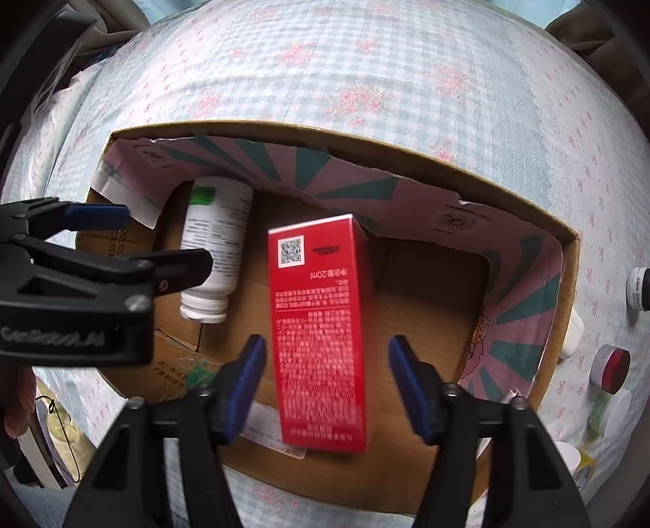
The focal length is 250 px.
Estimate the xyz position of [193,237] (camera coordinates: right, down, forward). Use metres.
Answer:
(-0.089, -0.027, 0.152)

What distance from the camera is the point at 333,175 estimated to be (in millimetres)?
116

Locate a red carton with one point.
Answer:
(321, 325)

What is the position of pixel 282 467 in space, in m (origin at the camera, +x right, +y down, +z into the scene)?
(-0.023, 0.104, 0.105)

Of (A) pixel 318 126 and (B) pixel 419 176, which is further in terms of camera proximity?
(A) pixel 318 126

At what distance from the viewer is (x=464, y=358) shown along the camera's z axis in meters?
0.162

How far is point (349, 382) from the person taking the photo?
10.7 centimetres

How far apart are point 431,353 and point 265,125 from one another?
7.13 inches

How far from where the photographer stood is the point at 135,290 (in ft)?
0.207

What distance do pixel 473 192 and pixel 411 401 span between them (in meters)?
0.086

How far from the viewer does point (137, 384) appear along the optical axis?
0.401ft

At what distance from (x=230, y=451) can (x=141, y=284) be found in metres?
0.102

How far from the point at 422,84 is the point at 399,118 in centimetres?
5.5

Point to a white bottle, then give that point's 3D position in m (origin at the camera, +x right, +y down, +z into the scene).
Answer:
[215, 235], at (-0.072, -0.028, 0.153)

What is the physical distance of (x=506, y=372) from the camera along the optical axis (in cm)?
10.3

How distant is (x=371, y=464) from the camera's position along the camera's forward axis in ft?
0.377

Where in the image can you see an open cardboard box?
[568,260]

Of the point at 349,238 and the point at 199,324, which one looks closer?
the point at 349,238

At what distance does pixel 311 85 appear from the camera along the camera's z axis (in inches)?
7.32

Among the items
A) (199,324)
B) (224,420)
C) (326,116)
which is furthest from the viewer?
(199,324)
